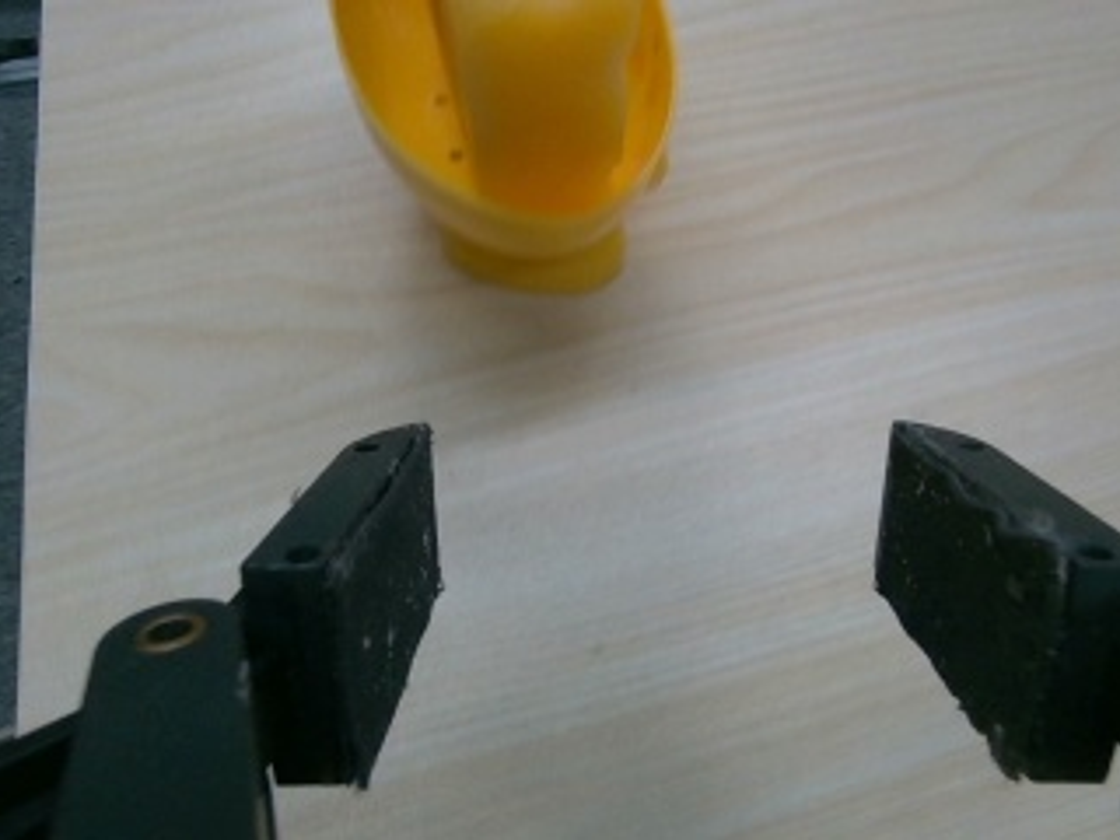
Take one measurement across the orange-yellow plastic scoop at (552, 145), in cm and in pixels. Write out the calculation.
Real size ≈ 6.0 cm
Opposite edges: (379, 145), (663, 145)
Size in the image = 663 - 379 = 284 px
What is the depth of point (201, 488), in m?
0.177
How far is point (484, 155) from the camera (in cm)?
14.9
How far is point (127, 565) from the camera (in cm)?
16.7
